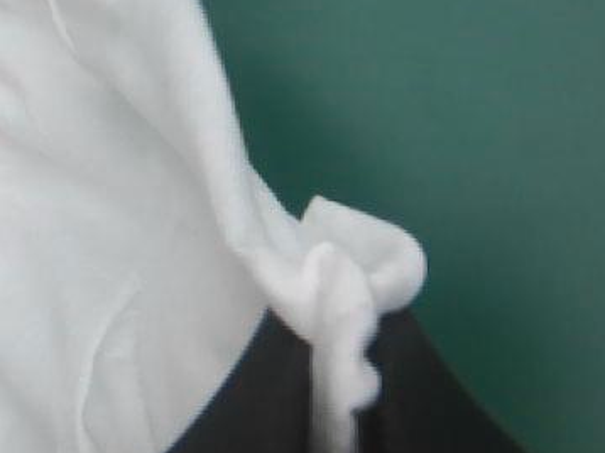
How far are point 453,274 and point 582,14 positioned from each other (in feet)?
0.335

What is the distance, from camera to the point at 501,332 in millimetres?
294

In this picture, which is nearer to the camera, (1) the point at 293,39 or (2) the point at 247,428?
(2) the point at 247,428

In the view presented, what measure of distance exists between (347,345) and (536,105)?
21.2cm

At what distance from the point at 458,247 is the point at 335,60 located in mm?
81

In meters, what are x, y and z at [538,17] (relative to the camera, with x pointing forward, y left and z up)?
(0.289, -0.084, 0.074)

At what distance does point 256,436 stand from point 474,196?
0.730 ft

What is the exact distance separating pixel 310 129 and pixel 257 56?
0.112 ft

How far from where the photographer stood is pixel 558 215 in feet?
0.951

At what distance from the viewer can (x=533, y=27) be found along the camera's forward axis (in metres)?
0.289

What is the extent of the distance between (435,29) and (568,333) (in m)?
0.116

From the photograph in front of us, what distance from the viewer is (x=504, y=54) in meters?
0.291

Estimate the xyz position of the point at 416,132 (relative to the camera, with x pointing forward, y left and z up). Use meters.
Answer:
(0.298, -0.041, 0.034)

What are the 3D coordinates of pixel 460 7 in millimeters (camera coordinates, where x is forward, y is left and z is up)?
(293, -57, 79)

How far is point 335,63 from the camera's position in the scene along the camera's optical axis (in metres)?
0.302

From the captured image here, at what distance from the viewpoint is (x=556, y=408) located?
292 mm

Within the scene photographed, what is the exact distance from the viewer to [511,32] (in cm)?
29.1

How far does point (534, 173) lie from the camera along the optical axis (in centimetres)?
29.1

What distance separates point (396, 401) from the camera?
9.0 cm

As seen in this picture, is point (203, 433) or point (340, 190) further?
point (340, 190)

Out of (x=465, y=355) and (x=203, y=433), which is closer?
(x=203, y=433)
